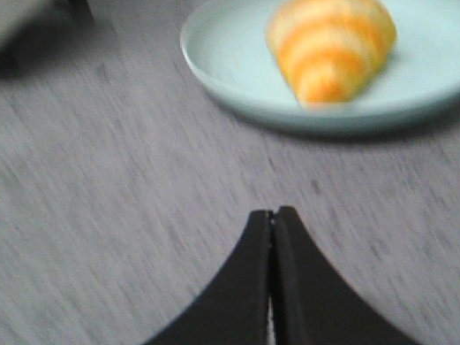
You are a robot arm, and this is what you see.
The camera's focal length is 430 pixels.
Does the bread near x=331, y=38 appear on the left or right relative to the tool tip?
Right, judging by the image.
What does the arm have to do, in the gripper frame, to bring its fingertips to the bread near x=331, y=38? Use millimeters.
Move the gripper 33 millimeters to the right, 29 millimeters up and 155 millimeters forward.
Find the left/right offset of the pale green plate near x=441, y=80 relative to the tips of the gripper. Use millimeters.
It comes to 104 millimeters to the right.
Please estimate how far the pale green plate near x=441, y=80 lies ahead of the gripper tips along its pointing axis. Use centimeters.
16.2 centimeters forward.
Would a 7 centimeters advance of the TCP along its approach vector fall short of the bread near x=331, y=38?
yes
